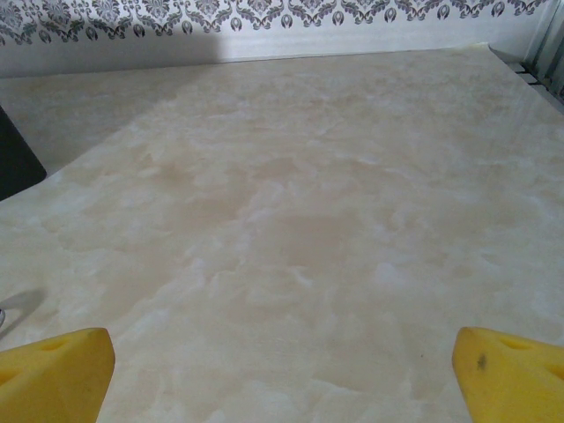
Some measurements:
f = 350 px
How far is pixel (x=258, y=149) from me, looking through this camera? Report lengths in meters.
0.296 meters
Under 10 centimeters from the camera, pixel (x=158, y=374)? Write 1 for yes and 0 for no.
0
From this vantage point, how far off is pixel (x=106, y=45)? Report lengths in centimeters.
42.8 centimeters
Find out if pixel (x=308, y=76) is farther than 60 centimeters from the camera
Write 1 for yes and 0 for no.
0
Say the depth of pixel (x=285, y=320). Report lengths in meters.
0.184 meters
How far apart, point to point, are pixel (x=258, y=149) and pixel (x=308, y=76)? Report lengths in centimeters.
14.5 centimeters
